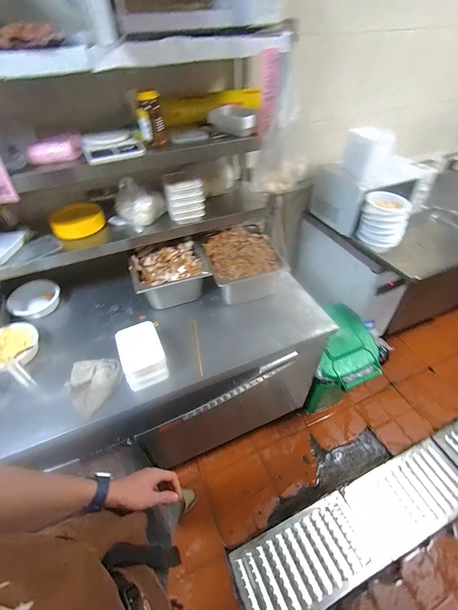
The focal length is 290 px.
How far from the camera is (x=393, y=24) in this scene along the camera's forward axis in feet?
4.454

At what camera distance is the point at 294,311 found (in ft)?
3.489

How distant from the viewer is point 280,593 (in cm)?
109.7

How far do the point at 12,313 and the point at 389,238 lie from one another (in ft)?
4.929

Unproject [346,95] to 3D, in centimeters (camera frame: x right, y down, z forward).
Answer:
(51.7, -92.5, 126.5)

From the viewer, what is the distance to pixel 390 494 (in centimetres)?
133.7

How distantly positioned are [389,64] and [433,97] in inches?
16.67

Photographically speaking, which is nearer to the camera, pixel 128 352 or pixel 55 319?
pixel 128 352

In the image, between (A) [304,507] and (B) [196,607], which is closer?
(B) [196,607]

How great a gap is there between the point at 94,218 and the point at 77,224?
0.063 meters

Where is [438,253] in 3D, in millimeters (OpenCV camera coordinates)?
(1047, -260, 1436)

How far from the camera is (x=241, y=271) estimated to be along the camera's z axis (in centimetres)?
97.5

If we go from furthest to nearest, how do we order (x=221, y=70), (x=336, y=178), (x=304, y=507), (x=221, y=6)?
1. (x=336, y=178)
2. (x=304, y=507)
3. (x=221, y=70)
4. (x=221, y=6)

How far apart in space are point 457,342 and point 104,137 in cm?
237.8

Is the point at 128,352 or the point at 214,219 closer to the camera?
the point at 128,352

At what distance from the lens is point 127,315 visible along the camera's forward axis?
3.493 feet

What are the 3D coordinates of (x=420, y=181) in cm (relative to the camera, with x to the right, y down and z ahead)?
(91.1, -58.6, 136.2)

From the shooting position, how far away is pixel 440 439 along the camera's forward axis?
1479 millimetres

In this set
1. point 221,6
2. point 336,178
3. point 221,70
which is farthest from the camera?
point 336,178

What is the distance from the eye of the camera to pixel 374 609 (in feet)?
3.424

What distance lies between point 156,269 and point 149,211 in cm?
21.2

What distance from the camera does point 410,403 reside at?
5.236 ft

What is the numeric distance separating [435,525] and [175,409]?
50.47 inches
